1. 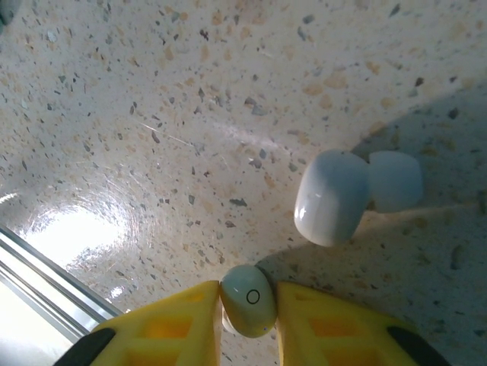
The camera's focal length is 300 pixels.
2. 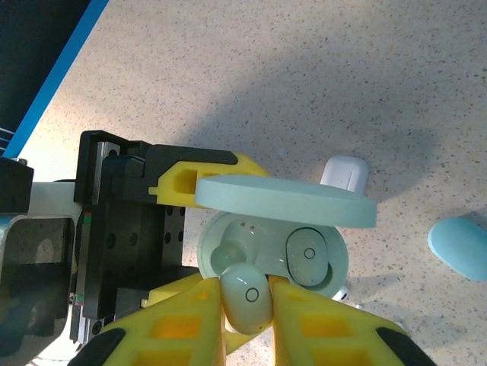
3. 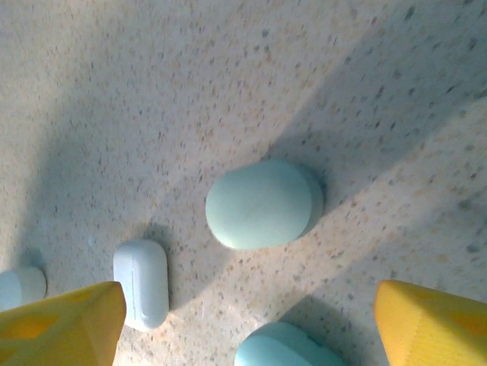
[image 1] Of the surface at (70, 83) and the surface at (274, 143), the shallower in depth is the surface at (274, 143).
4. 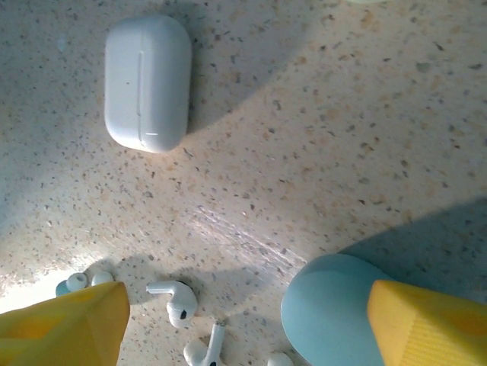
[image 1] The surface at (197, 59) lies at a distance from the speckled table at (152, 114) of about 1 inch.
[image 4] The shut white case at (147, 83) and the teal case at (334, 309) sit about 5 inches from each other.
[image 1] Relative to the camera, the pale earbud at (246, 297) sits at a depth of 3 inches.
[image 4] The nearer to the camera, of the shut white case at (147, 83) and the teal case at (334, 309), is the teal case.
